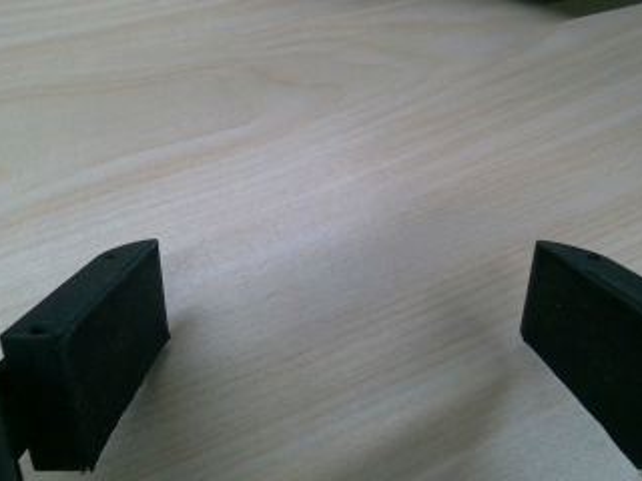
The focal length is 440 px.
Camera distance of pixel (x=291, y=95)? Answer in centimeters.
18.8 centimeters

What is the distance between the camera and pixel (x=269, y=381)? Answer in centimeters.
12.6 centimeters

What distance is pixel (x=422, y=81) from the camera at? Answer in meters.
0.201 meters

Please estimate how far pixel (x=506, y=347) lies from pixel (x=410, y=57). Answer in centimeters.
14.2 centimeters

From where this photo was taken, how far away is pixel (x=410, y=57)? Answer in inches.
8.2 inches

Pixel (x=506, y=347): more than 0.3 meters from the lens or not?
No

